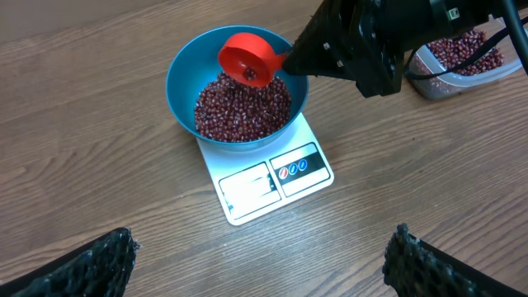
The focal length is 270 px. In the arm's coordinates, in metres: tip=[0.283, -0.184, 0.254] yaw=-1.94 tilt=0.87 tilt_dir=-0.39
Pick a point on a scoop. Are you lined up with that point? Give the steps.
Scoop: at (246, 54)
Where the gripper would land, going straight down: (259, 261)
Error right in the image: about -0.017 m
Error up in the image: about 0.194 m
Image right, in the arm's axes = (cos(yaw), sin(yaw)) = (cos(-1.94), sin(-1.94)) = (-0.361, -0.933)
Image up, in the arm's axes = (-sin(yaw), cos(yaw)) = (0.933, -0.361)
Move = error right * image right + error up * image up = -0.017 * (-0.361, -0.933) + 0.194 * (0.933, -0.361) = (0.187, -0.054) m
Target = tip + move = (0.283, -0.184) + (0.187, -0.054) = (0.470, -0.238) m
Length of the move = sqrt(0.187^2 + (-0.054)^2) = 0.195 m
Lined up (within 0.02 m)? 0.195 >= 0.02, so no
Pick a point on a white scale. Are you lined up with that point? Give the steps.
White scale: at (265, 176)
Where the gripper would land, going straight down: (259, 261)
Error right in the image: about 0.006 m
Error up in the image: about 0.103 m
Image right, in the arm's axes = (cos(yaw), sin(yaw)) = (cos(-1.94), sin(-1.94)) = (-0.361, -0.933)
Image up, in the arm's axes = (-sin(yaw), cos(yaw)) = (0.933, -0.361)
Move = error right * image right + error up * image up = 0.006 * (-0.361, -0.933) + 0.103 * (0.933, -0.361) = (0.094, -0.043) m
Target = tip + move = (0.283, -0.184) + (0.094, -0.043) = (0.377, -0.227) m
Length of the move = sqrt(0.094^2 + (-0.043)^2) = 0.103 m
Lined up (within 0.02 m)? 0.103 >= 0.02, so no
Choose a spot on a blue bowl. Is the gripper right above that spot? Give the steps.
Blue bowl: at (195, 69)
Where the gripper would land, going straight down: (259, 261)
Error right in the image: about -0.089 m
Error up in the image: about 0.233 m
Image right, in the arm's axes = (cos(yaw), sin(yaw)) = (cos(-1.94), sin(-1.94)) = (-0.361, -0.933)
Image up, in the arm's axes = (-sin(yaw), cos(yaw)) = (0.933, -0.361)
Move = error right * image right + error up * image up = -0.089 * (-0.361, -0.933) + 0.233 * (0.933, -0.361) = (0.250, -0.001) m
Target = tip + move = (0.283, -0.184) + (0.250, -0.001) = (0.533, -0.185) m
Length of the move = sqrt(0.250^2 + (-0.001)^2) = 0.250 m
Lined up (within 0.02 m)? 0.250 >= 0.02, so no
